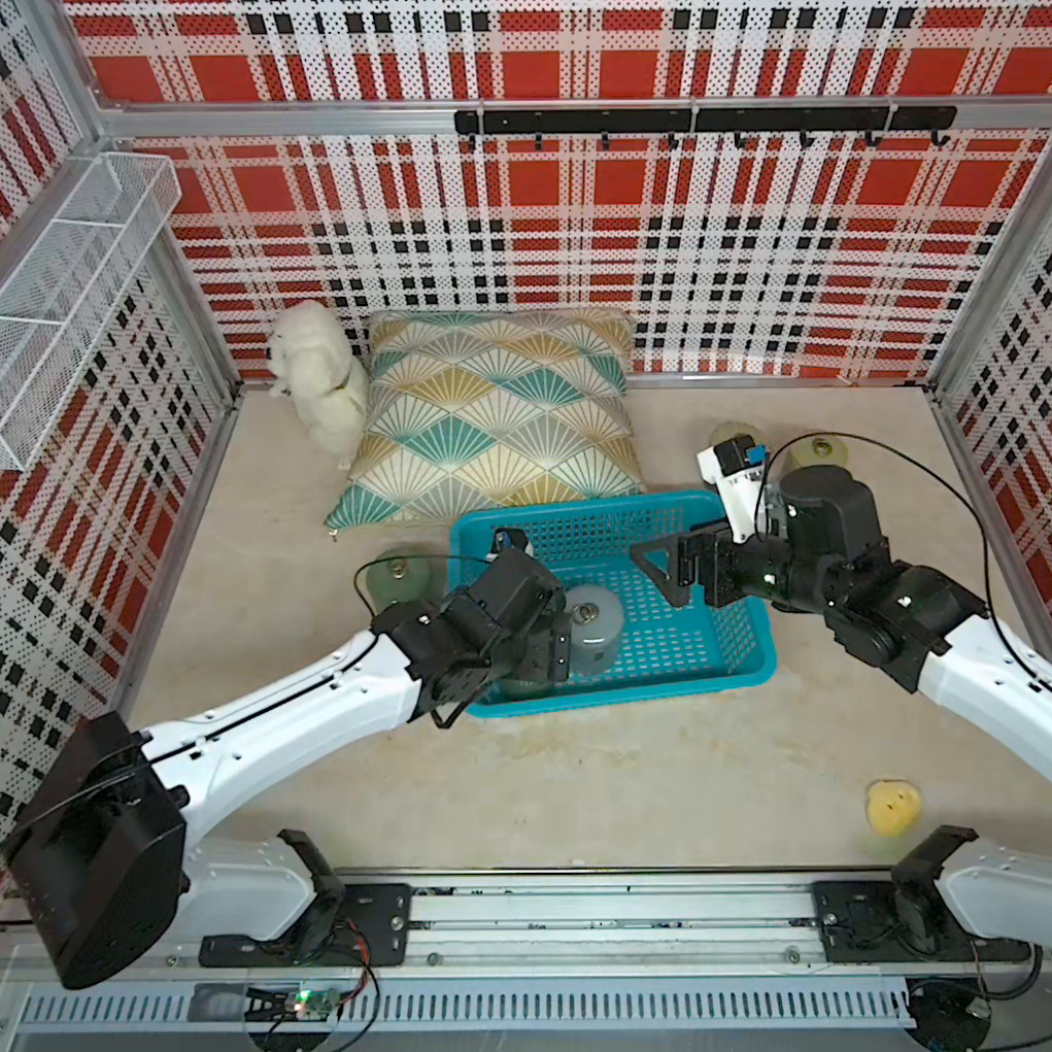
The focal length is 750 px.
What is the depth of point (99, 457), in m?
0.948
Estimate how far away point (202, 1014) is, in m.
0.730
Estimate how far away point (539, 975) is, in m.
0.733
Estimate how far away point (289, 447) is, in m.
1.145
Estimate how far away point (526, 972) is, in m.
0.732
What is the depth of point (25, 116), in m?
0.817
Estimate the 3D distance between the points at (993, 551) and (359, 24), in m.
1.054
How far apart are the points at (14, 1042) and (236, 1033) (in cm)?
20.6
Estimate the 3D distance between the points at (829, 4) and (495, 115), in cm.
39.2
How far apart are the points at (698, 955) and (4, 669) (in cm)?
75.7
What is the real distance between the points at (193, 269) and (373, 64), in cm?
43.6
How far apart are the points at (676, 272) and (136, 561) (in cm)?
87.0
